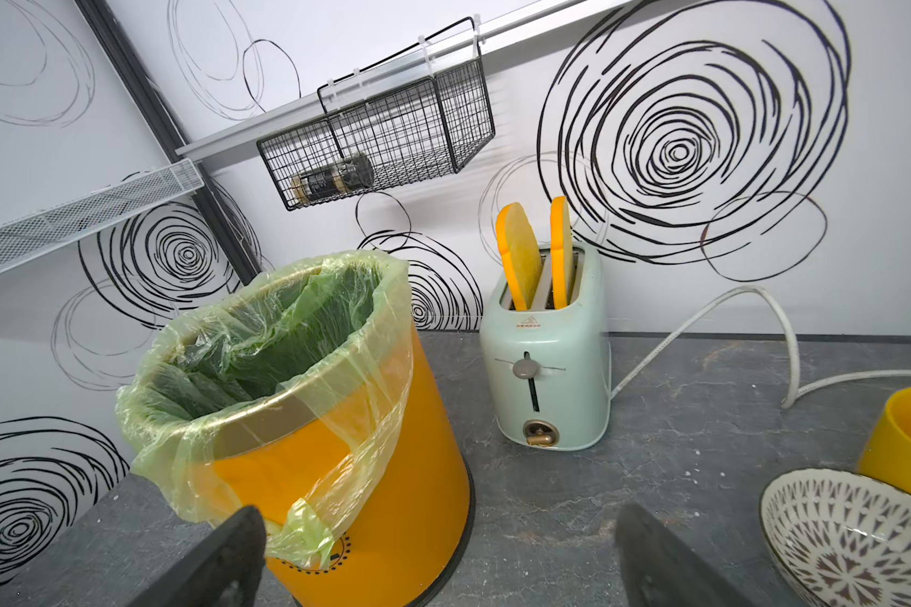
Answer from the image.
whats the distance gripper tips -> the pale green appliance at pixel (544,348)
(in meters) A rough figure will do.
0.28
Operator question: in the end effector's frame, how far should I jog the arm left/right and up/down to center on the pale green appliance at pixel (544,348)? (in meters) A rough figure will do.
right 0.10, down 0.10
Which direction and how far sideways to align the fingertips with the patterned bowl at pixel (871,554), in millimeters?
right 328
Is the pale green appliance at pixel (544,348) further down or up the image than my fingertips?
up
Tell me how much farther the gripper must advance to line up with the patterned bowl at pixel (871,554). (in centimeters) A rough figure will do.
11
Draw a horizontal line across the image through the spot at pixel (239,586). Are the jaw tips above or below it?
above
